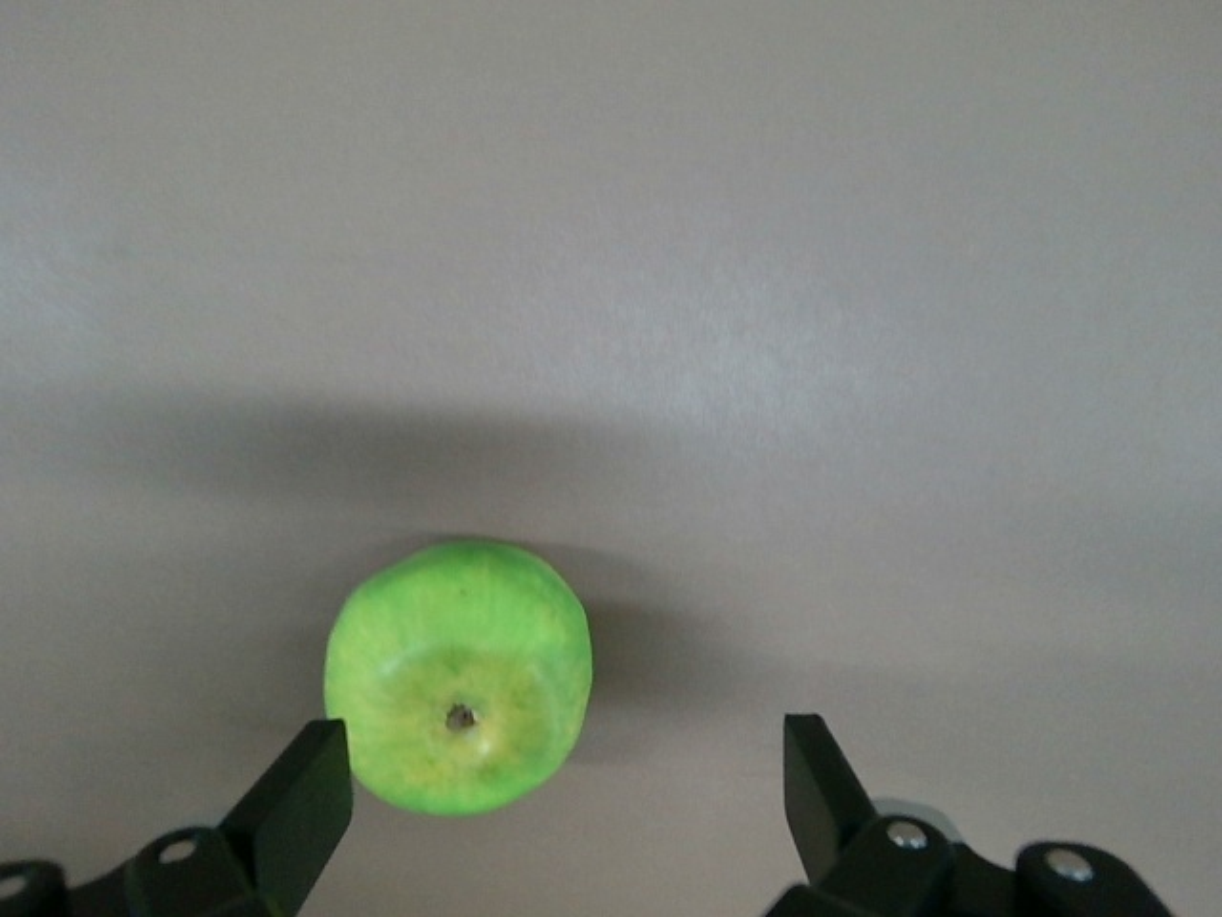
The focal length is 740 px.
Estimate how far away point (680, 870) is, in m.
0.267
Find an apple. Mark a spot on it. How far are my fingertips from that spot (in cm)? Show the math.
Where the fingertips would meet: pixel (567, 730), depth: about 16.4 cm
Apple: pixel (461, 663), depth: about 19.5 cm
Forward = object depth - fingertip depth = 19.5 - 16.4 = 3.1 cm
Right of the fingertips: about -3.0 cm
Down from the fingertips: about -0.6 cm
Total distance = sqrt(forward^2 + right^2 + down^2) = sqrt(3.1^2 + (-3.0)^2 + (-0.6)^2) = 4.4 cm
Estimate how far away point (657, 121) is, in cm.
24.3
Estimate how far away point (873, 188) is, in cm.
24.8
